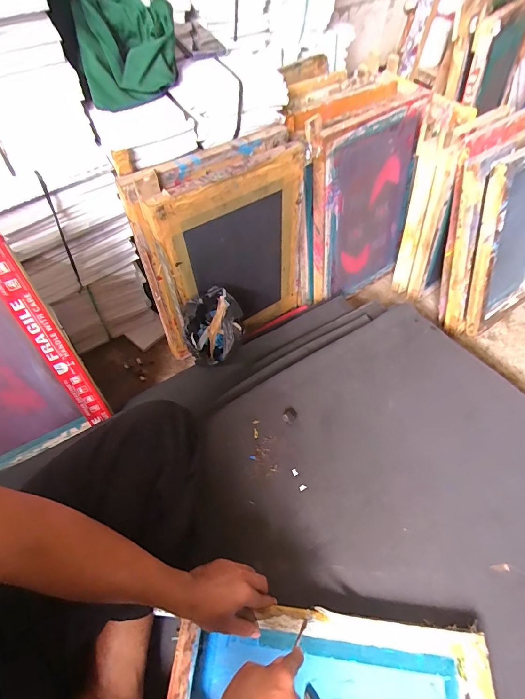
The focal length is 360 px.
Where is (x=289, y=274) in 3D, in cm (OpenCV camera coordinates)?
(7.0, -19.4, 99.0)

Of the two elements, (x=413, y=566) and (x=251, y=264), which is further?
(x=251, y=264)

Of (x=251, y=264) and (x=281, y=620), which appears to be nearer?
(x=281, y=620)

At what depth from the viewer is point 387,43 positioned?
1496mm

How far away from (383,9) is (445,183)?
0.938 meters

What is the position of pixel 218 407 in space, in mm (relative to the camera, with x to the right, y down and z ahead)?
(-91, 123, 720)

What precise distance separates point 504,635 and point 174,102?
1069 mm

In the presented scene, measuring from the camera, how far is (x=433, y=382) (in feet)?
2.585

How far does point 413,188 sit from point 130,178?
2.314 feet

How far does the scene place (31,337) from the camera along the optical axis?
625 mm

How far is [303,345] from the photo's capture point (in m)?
0.873

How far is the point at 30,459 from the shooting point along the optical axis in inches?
27.54

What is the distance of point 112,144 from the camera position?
0.710m

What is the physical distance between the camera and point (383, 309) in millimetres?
962

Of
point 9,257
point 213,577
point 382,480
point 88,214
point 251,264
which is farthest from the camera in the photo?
point 251,264

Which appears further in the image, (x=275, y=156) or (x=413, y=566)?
(x=275, y=156)

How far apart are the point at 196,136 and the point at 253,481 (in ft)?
2.145

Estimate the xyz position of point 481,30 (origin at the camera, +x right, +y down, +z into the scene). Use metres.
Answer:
(0.636, -0.921, 1.178)

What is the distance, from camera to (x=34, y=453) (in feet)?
2.316

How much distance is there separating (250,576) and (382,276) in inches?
37.90

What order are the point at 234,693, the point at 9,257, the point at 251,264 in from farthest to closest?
the point at 251,264 → the point at 9,257 → the point at 234,693

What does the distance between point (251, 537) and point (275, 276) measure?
633 mm

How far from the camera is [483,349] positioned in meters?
1.047
